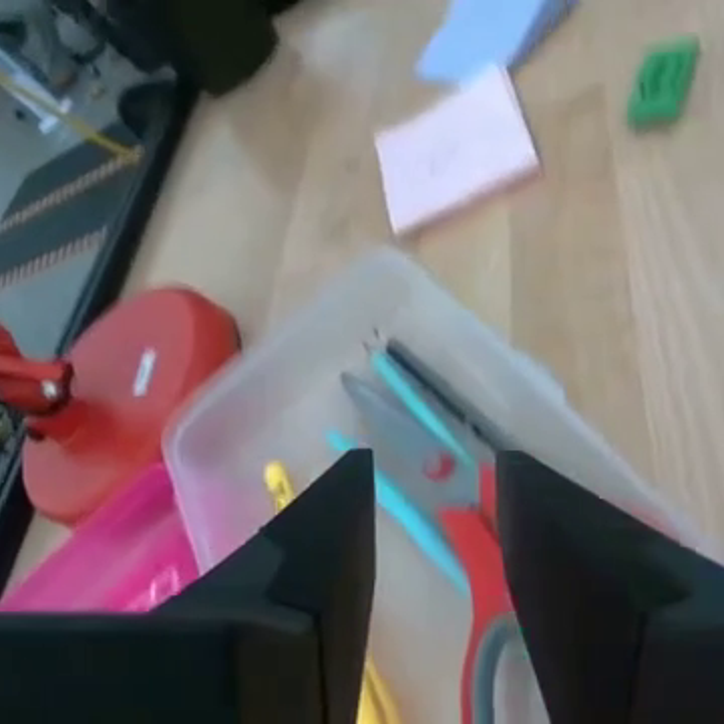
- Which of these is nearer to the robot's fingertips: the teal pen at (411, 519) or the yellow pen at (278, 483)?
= teal pen
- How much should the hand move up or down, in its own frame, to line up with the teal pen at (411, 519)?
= 2.9 inches down
